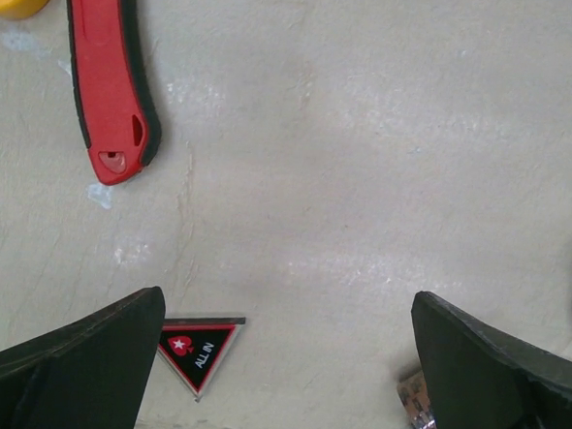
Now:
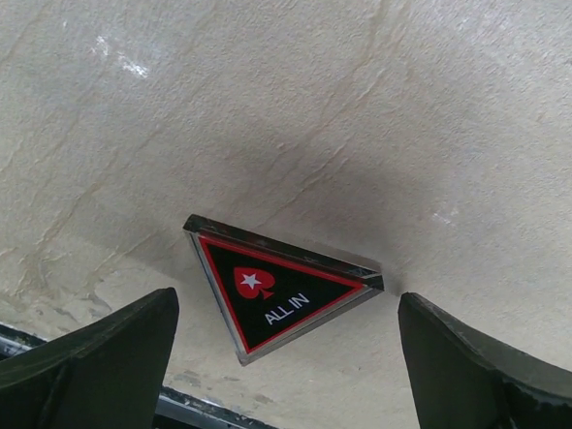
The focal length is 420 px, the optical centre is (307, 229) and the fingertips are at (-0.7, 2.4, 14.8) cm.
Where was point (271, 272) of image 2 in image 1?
[187, 335]
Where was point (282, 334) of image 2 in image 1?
[210, 373]
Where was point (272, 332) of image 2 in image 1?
[204, 373]
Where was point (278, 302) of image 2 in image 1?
[198, 352]
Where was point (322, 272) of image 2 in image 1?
[211, 325]
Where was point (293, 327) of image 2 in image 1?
[213, 366]
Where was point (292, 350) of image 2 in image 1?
[225, 384]
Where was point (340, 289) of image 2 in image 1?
[224, 332]
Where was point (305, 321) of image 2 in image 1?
[218, 360]
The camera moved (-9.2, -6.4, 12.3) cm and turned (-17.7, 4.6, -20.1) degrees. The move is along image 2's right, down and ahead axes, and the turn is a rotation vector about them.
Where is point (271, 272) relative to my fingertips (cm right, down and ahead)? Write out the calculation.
Same point in image 1: (187, 335)
Lens distortion: small
Without the rotation = (187, 335) rotated by (17.7, -4.6, 20.1) degrees = (145, 153)
Disparity in x = 145 - 271 = -126 px
Pixels from centre = 145 - 307 = -162 px
Depth = (focal length * move right - pixels from centre * move ahead) / disparity = (420 * (-9.2) - (-162) * 12.3) / (-126) = (-3864 - (-1992.6)) / (-126) = -1871.4 / (-126) = 14.9 cm
Right of the camera = (x - centre x) * depth / focal length = (271 - 307) * 14.9 / 420 = -1.3 cm
Down from the camera = (y - centre y) * depth / focal length = (272 - 229) * 14.9 / 420 = 1.5 cm
From the fingertips = (right, down, depth) - fingertips = (-1.3, 1.5, 14.9) - (-0.7, 2.4, 14.8) = (-0.6, -0.9, 0.1) cm
Between the fingers? maybe
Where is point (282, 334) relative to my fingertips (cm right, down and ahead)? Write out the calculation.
Same point in image 1: (210, 373)
Lens distortion: small
Without the rotation = (210, 373) rotated by (17.7, -4.6, 20.1) degrees = (158, 196)
Disparity in y = 196 - 334 = -138 px
Pixels from centre = 196 - 229 = -33 px
Depth = (focal length * move down - pixels from centre * move ahead) / disparity = (420 * (-6.4) - (-33) * 12.3) / (-138) = (-2688 - (-405.9)) / (-138) = -2282.1 / (-138) = 16.5 cm
Right of the camera = (x - centre x) * depth / focal length = (282 - 307) * 16.5 / 420 = -1.0 cm
Down from the camera = (y - centre y) * depth / focal length = (334 - 229) * 16.5 / 420 = 4.1 cm
From the fingertips = (right, down, depth) - fingertips = (-1.0, 4.1, 16.5) - (-0.7, 2.4, 14.8) = (-0.3, 1.7, 1.7) cm
Between the fingers? no
